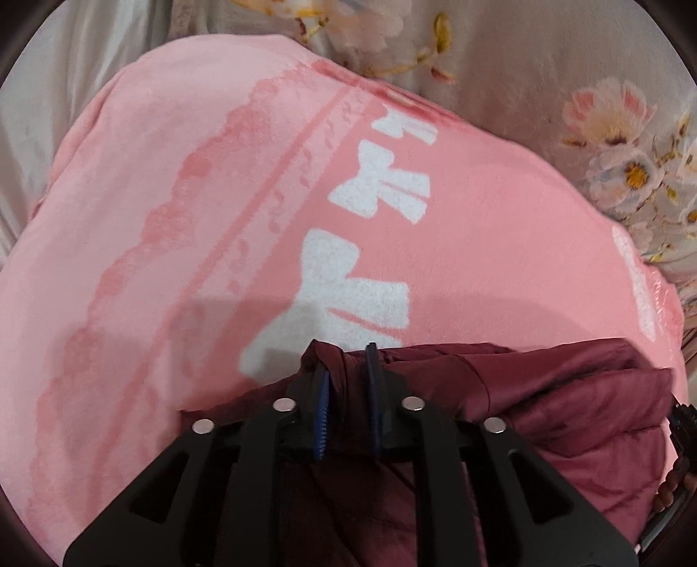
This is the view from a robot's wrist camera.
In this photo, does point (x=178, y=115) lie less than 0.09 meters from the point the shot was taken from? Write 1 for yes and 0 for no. 0
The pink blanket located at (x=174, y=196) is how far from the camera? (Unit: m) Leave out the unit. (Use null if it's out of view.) 0.185
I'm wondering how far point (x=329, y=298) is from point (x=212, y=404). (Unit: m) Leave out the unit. 0.101
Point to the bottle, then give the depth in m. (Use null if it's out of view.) null
